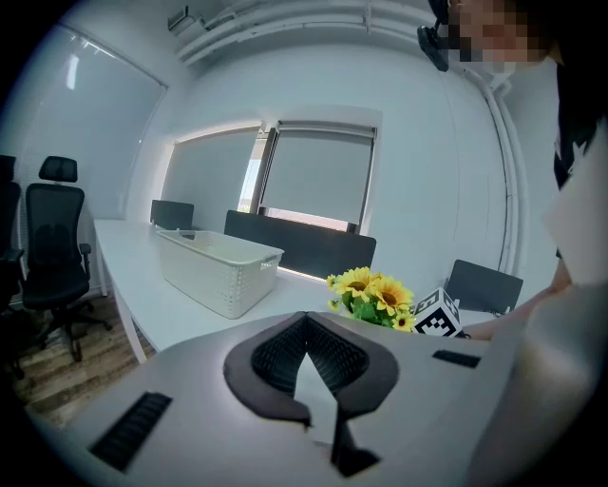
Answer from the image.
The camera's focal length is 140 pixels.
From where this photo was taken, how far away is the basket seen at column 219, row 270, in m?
Around 0.263 metres.

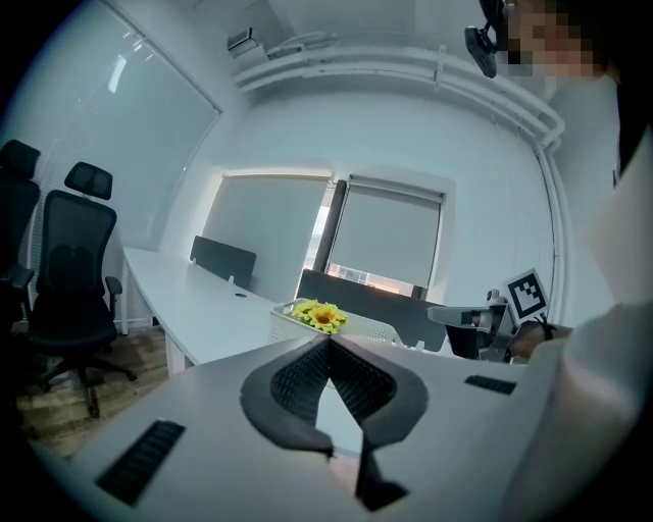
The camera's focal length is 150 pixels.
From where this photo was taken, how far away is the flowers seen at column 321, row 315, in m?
Around 0.434 metres.

